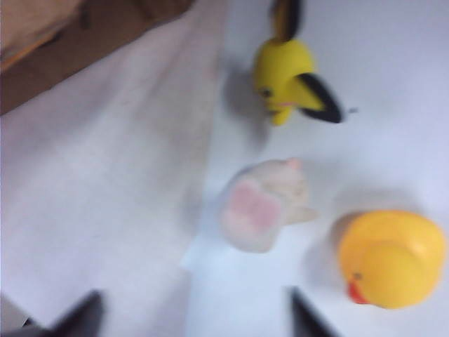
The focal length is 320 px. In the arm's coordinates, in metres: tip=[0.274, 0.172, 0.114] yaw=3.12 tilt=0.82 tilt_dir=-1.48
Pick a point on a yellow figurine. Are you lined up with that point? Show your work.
Yellow figurine: pixel (285, 81)
Spot straight below the gripper: (232, 274)
Offset right in the image ≈ 0.029 m
Offset up in the image ≈ 0.088 m
Image right, in the arm's axes = (cos(yaw), sin(yaw)) = (cos(3.12), sin(3.12)) = (-1.000, 0.022)
Image up, in the arm's axes = (-sin(yaw), cos(yaw)) = (-0.022, -1.000)
Move = offset right × image right + offset up × image up = 0.029 × (-1.000, 0.022) + 0.088 × (-0.022, -1.000) = (-0.031, -0.087) m
New position = tip + move = (0.274, 0.172) + (-0.031, -0.087) = (0.243, 0.085) m
Length of the move = √((-0.031)² + (-0.087)²) = 0.092 m
Lined up (within 0.02 m)? 0.092 ≥ 0.02, so no
